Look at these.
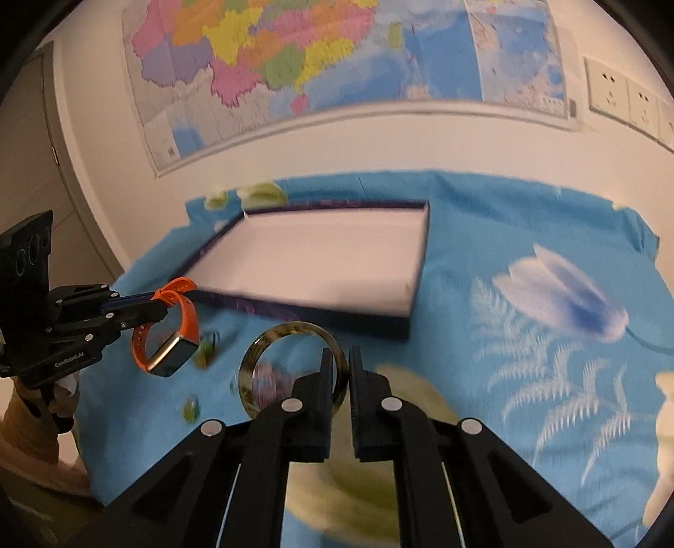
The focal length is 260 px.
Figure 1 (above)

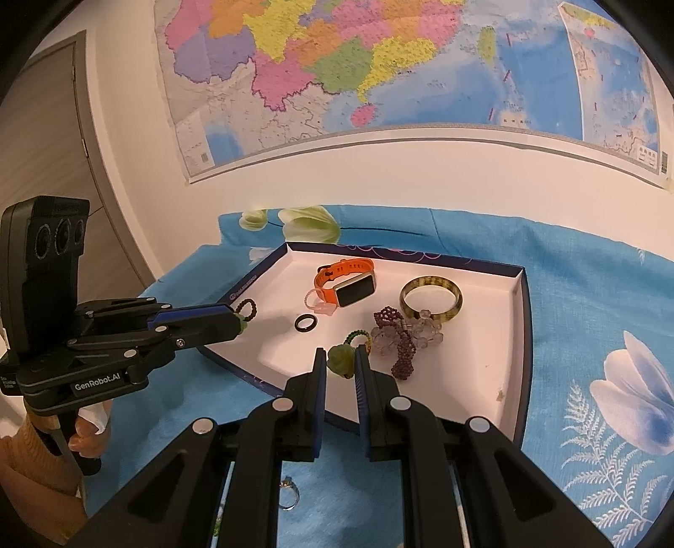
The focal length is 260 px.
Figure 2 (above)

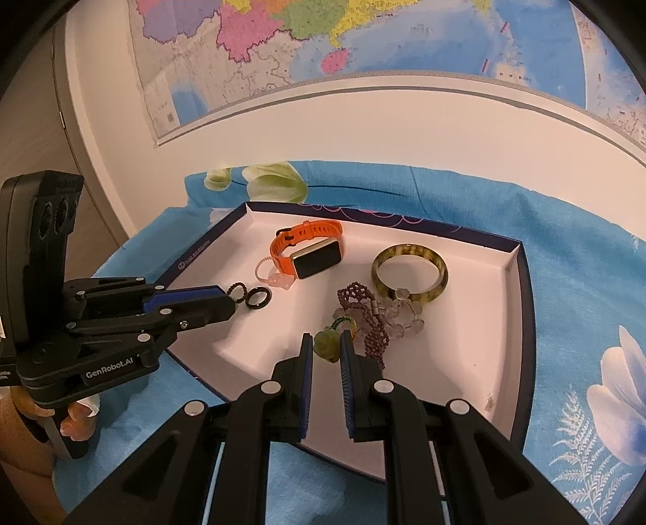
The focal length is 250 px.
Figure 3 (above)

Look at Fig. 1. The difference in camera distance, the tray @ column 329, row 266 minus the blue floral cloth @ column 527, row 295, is 0.093 m.
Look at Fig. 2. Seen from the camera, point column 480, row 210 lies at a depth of 0.277 m.
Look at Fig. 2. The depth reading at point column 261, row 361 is 0.227 m.
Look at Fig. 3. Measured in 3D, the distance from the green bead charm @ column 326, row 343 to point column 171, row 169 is 0.613 m.
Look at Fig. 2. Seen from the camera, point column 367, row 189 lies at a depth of 0.346 m.
